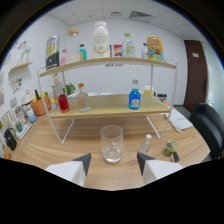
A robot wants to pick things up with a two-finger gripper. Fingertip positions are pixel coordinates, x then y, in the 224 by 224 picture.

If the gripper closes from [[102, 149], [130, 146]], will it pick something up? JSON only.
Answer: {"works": false, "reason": "slips"}

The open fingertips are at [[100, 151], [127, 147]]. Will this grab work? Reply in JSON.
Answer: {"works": false, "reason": "slips"}

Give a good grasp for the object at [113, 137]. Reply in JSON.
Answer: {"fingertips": [[97, 139], [125, 138]]}

